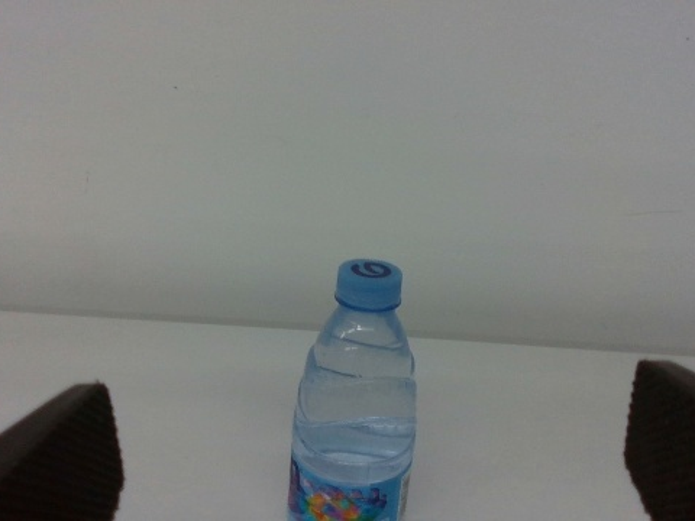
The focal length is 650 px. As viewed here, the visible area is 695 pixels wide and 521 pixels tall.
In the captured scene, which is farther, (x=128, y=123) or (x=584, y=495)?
(x=128, y=123)

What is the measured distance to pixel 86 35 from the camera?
1.871 feet

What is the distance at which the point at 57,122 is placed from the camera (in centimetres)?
59.6

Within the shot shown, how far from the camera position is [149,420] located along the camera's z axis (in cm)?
46.9

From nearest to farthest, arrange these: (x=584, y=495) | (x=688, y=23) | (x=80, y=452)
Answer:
(x=80, y=452) < (x=584, y=495) < (x=688, y=23)

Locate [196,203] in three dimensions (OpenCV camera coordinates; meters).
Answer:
(-0.145, -0.055, 0.627)

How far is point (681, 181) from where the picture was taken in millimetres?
626

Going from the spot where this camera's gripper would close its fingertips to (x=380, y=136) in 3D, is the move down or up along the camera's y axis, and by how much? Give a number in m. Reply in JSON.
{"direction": "up", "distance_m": 0.147}

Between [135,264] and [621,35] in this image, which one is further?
[135,264]

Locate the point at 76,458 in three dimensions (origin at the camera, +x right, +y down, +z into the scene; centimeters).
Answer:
(-4.4, 3.2, 10.6)

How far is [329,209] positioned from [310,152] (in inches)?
2.26

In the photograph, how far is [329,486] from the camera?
36.1cm

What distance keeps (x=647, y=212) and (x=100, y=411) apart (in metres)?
0.624

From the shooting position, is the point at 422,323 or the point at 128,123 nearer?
the point at 128,123

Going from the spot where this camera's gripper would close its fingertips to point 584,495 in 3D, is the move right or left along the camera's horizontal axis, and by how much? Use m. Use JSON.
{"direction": "right", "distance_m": 0.152}

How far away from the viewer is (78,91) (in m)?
0.587

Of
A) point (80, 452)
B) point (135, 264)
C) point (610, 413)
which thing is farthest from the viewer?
point (135, 264)

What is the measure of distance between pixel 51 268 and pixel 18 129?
0.448 ft

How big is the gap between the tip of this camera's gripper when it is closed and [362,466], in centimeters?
25.2

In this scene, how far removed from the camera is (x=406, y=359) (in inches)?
14.14

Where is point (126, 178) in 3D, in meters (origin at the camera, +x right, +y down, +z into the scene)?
(-0.208, -0.077, 0.616)

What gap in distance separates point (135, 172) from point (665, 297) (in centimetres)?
53.8

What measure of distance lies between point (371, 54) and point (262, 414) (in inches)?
12.68

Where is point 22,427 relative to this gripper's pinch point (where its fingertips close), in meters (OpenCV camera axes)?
(-0.057, -0.006, -0.017)

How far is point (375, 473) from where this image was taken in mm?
360

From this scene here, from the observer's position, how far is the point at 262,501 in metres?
0.409

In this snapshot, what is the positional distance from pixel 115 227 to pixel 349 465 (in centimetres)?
38.5
